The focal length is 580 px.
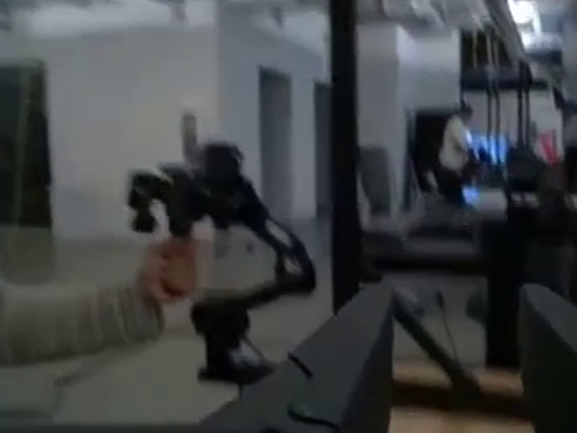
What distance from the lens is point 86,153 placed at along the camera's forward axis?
5849 mm

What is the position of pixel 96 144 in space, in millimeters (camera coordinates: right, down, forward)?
(-1752, -677, 5834)

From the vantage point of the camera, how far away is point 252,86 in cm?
598.4

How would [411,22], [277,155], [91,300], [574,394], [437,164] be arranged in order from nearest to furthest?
[574,394]
[91,300]
[437,164]
[411,22]
[277,155]

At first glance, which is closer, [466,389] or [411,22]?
[466,389]

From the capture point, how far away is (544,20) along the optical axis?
4961mm

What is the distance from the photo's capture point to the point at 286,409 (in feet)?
0.211

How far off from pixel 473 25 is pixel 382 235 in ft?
15.051

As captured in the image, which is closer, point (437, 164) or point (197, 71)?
point (437, 164)

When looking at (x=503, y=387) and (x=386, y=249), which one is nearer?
(x=503, y=387)

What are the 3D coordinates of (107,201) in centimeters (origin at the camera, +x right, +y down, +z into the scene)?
(-166.2, -14.5, 585.7)

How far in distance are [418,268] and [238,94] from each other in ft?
16.043

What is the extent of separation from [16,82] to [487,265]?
564.3 centimetres

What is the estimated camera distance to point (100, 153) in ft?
19.148

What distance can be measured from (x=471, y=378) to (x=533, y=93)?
474.1cm

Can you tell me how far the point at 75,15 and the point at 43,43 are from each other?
1.287ft

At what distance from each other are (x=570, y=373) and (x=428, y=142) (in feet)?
15.689

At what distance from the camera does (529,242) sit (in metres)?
1.140

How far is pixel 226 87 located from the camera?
574.8 cm

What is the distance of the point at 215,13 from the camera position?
5.644 m

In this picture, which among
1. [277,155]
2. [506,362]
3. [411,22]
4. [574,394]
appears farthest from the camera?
[277,155]

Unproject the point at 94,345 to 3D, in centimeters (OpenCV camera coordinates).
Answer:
(-24.6, 16.8, 81.4)

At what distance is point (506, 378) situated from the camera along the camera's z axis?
967 millimetres
